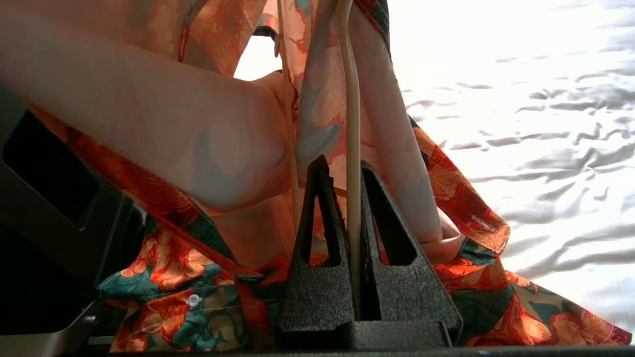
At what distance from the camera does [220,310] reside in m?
0.33

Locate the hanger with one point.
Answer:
(352, 149)

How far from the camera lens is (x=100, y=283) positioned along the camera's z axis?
388 mm

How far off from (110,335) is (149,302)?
84 millimetres

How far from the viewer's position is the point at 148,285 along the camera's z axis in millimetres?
344

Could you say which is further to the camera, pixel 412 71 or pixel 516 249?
pixel 412 71

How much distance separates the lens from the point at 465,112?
1.645 ft

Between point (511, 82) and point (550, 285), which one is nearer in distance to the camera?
point (550, 285)

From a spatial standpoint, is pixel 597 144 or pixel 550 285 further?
pixel 597 144

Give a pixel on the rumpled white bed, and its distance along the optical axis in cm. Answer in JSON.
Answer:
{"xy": [545, 149], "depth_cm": 45.0}

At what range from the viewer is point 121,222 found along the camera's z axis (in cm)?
44.5

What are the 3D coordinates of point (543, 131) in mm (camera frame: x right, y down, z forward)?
(332, -71, 470)

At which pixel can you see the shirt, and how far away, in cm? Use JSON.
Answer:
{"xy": [198, 297], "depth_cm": 33.0}

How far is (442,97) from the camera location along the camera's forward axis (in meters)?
0.52

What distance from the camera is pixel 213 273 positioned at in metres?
0.35

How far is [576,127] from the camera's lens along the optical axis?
473mm

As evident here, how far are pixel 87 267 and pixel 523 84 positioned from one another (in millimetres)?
689

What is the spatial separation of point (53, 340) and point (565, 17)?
38.28 inches

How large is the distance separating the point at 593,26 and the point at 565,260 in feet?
1.76

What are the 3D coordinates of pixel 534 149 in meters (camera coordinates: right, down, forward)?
(0.306, -0.041, 0.451)
